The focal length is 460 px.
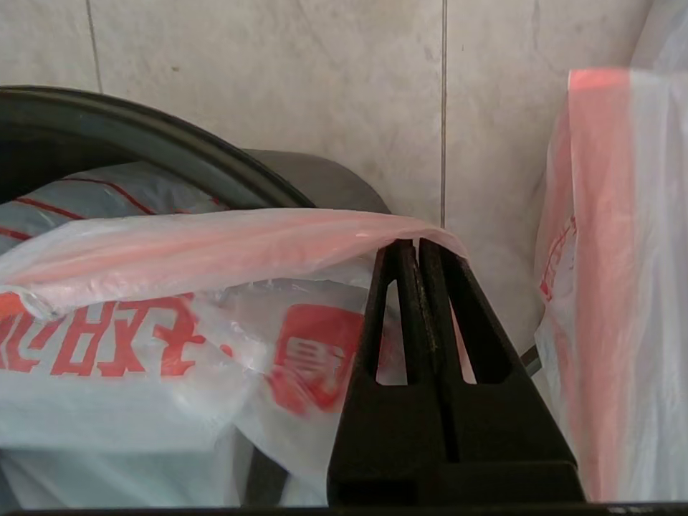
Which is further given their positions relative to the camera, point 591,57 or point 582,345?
point 591,57

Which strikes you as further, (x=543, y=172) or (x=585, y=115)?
(x=543, y=172)

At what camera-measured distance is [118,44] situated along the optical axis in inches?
15.47

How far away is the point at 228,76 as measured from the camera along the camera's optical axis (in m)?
0.373

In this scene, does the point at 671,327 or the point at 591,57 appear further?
the point at 591,57

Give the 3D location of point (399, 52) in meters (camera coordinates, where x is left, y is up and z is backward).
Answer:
(-0.043, 0.159, -0.352)

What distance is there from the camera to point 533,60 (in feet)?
1.099

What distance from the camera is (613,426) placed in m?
0.197

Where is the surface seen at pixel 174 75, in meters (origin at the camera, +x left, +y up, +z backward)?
(0.136, 0.147, -0.381)

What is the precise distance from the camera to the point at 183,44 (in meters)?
0.374

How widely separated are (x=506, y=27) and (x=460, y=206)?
13.8 centimetres

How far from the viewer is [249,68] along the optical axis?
0.369 meters

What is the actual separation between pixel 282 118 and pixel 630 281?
0.284 m

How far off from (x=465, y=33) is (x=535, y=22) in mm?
52

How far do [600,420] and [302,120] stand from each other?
0.982 feet

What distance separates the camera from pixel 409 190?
380 millimetres

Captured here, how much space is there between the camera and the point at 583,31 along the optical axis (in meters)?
0.323

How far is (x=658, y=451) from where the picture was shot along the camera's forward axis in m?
0.189

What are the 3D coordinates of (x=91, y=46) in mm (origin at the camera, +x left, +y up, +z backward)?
(213, 180, -405)

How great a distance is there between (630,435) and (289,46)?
1.123 feet

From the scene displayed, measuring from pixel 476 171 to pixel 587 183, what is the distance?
0.158 m
